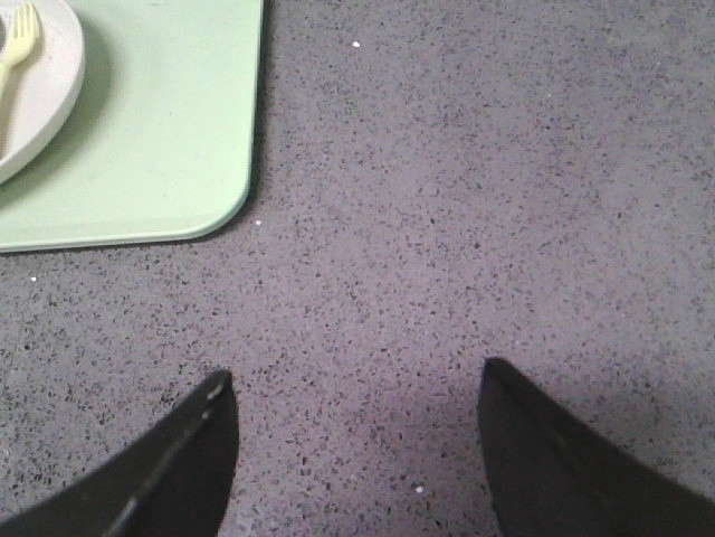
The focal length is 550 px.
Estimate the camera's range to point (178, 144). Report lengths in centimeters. About 32.9 cm.
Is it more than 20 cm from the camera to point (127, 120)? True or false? True.
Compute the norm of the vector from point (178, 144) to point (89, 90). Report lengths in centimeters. About 8.3 cm.
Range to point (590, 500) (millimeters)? About 66 mm.
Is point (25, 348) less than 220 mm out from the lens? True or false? False.
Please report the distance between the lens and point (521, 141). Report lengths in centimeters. About 30.7 cm.
